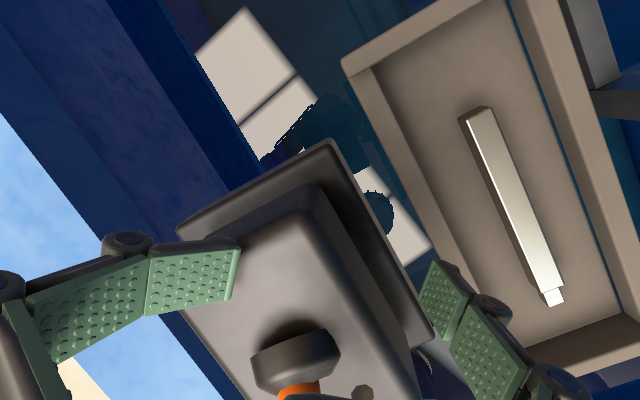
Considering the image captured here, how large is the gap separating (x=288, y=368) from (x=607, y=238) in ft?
0.76

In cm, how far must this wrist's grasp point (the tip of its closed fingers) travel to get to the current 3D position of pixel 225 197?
7.3

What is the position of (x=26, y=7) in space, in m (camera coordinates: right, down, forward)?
(-0.289, -0.189, 0.338)

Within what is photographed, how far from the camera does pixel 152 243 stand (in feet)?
0.40

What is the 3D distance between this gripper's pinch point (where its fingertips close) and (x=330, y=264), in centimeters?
2.8

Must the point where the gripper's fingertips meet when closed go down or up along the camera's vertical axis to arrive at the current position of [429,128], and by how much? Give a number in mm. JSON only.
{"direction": "up", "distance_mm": 77}

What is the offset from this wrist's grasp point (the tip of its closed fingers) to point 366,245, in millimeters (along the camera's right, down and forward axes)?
(33, -2, 32)

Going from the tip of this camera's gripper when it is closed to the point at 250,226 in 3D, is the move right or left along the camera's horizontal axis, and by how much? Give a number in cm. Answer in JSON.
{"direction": "left", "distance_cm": 2.6}

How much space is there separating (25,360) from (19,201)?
27.0 cm

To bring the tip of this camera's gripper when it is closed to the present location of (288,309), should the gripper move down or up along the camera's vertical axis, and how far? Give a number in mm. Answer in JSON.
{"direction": "down", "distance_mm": 19}

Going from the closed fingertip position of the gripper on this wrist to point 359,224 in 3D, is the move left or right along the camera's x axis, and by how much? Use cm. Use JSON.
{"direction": "right", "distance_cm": 2.8}

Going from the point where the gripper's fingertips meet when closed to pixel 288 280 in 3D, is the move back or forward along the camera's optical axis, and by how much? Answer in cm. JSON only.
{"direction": "back", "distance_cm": 2.3}

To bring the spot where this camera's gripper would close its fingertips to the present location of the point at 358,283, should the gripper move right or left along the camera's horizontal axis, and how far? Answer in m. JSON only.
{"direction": "right", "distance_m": 0.023}

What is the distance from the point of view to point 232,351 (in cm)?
15.9

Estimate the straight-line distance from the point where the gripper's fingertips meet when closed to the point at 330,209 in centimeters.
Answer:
2.8

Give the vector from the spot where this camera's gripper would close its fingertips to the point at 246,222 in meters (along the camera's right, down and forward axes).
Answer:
(-0.031, -0.018, 0.000)

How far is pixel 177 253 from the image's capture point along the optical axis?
0.12 meters

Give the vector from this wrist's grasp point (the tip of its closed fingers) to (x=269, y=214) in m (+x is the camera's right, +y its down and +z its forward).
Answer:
(-0.018, -0.022, -0.011)

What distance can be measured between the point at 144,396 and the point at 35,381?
0.32 metres

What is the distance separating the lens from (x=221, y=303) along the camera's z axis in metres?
0.15
